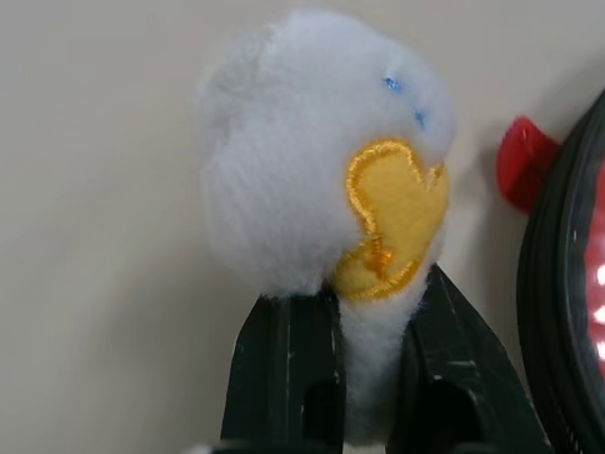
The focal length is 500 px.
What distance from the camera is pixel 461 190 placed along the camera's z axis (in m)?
0.148

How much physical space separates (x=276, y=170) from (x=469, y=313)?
0.112 ft

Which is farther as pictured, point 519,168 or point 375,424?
point 519,168

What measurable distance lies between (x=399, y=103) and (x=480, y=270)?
0.262ft

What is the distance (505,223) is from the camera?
0.142 m

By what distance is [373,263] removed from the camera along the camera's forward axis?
0.069 meters

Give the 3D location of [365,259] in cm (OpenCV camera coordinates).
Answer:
(0.9, 0.5, 6.9)

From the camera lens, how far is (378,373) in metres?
0.070

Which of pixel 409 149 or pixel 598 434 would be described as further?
pixel 598 434

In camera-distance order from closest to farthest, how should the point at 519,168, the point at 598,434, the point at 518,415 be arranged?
the point at 518,415, the point at 598,434, the point at 519,168

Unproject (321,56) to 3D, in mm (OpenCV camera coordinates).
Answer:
(3, -25, 72)

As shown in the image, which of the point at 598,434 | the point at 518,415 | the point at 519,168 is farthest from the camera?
the point at 519,168

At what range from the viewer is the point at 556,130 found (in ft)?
0.489

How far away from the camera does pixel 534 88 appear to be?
6.18 inches

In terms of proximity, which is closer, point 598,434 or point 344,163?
point 344,163

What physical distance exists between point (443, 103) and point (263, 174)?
1.35 inches

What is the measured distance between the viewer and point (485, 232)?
142 mm

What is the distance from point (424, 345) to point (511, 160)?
0.095 meters

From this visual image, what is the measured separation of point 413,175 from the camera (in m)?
0.072

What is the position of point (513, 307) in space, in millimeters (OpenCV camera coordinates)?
(57, 22, 135)

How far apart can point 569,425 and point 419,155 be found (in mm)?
74

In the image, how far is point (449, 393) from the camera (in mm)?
63

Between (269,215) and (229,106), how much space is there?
1.7 cm
